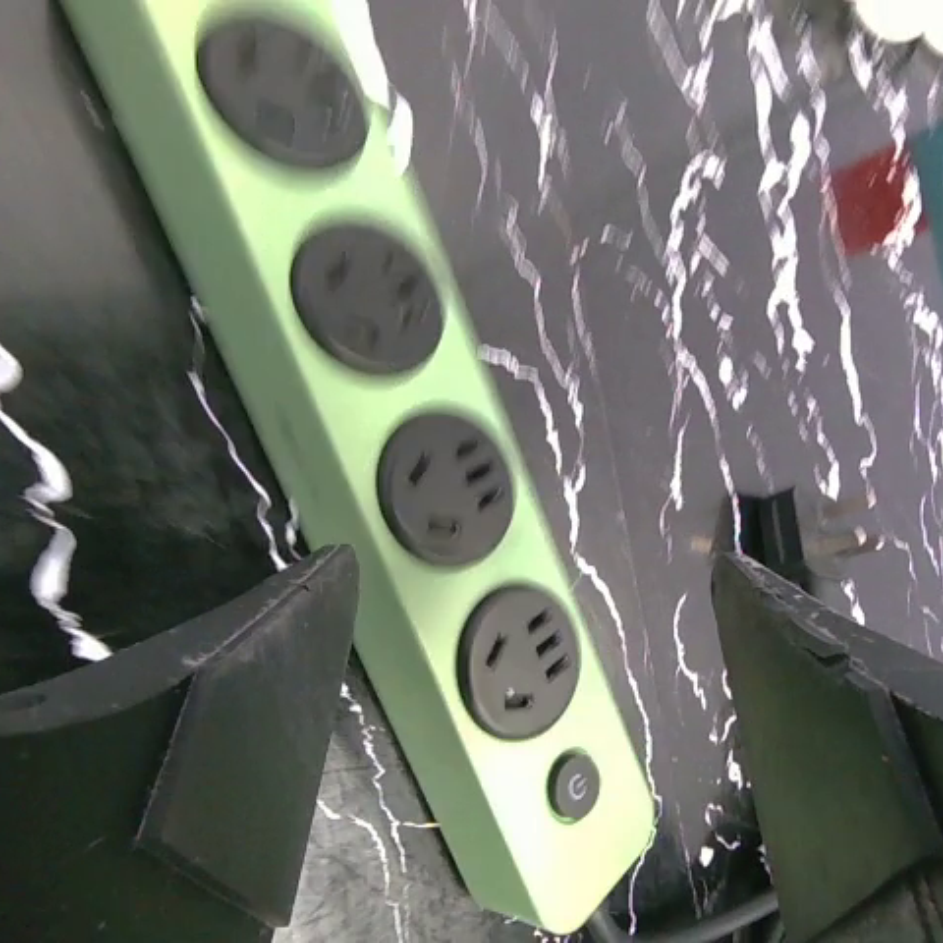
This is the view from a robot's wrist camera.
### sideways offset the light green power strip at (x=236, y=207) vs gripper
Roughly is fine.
I'd say 0.06 m to the left.

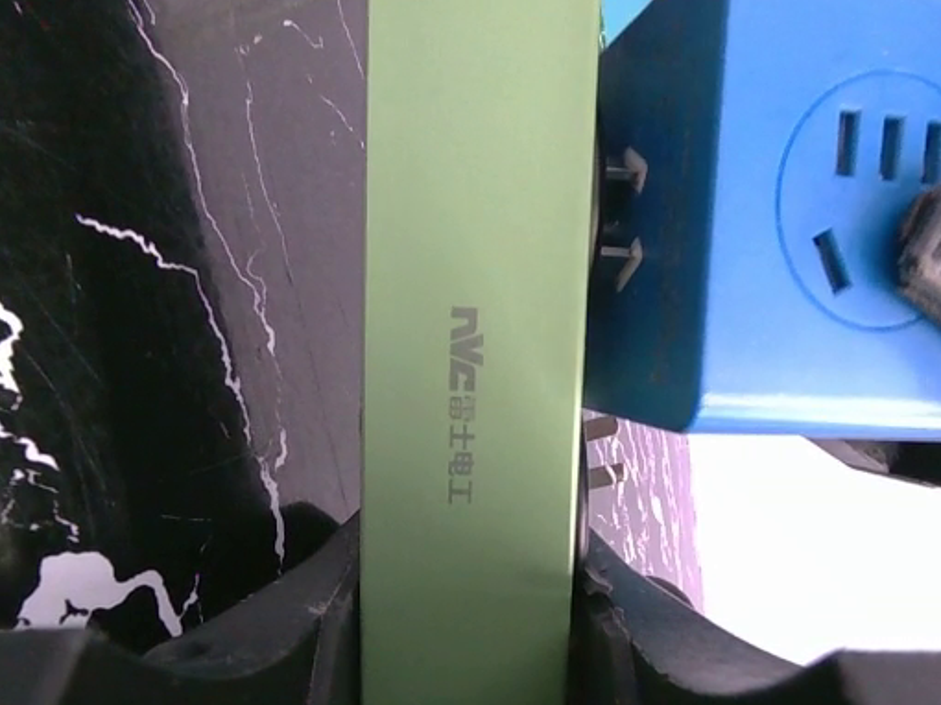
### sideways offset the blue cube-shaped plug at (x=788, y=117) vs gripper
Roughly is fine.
I'd say 0.04 m to the right.

